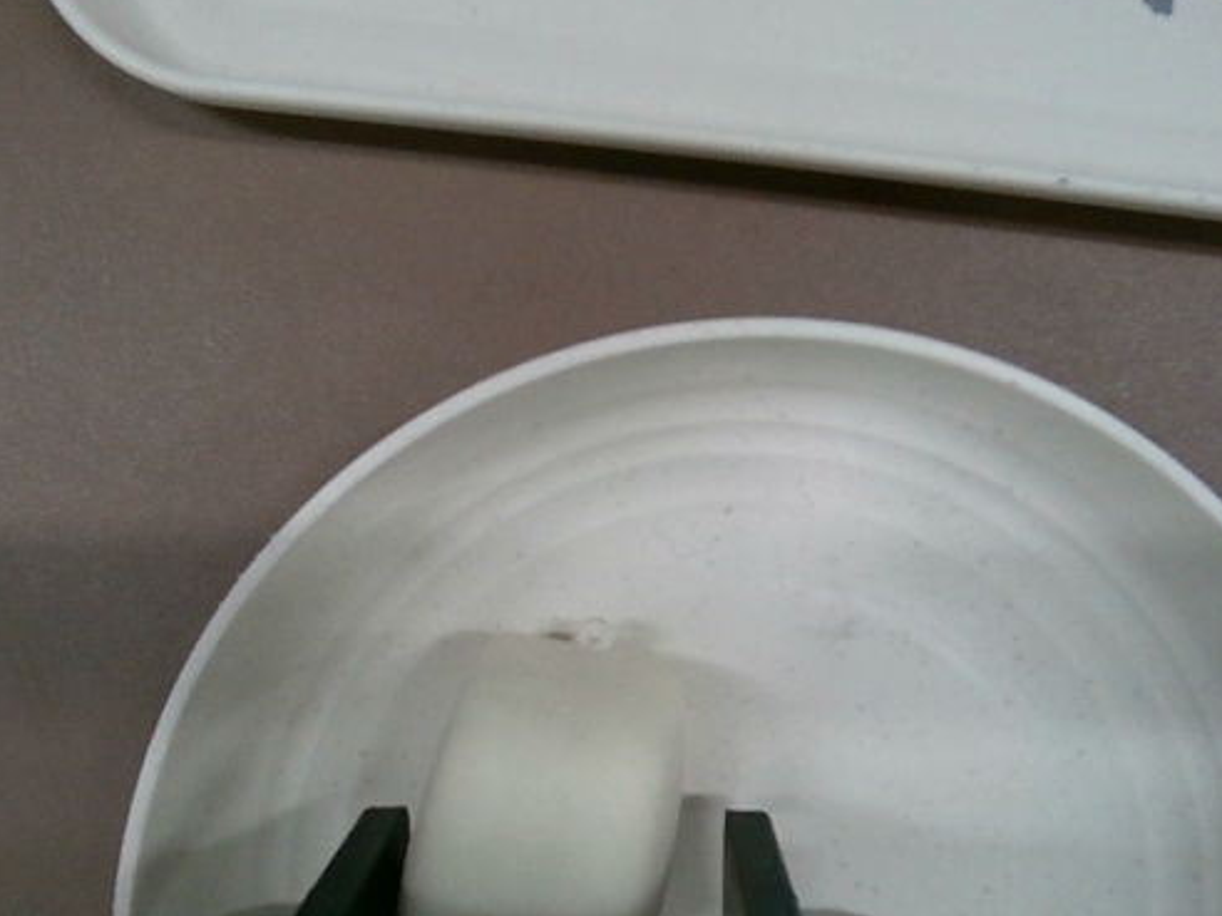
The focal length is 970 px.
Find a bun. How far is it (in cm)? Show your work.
Position in the image: (557, 860)
Endpoints: (414, 819), (666, 877)
Span in the image = √((666 − 414)² + (877 − 819)²) = 259 px
True span ≈ 3.7 cm
Distance from the camera = focal length × true span ÷ span in the image = 970 × 3.7 ÷ 259 = 13.9 cm
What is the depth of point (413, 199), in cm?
16.4
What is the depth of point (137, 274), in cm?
16.5
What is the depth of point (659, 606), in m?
0.163
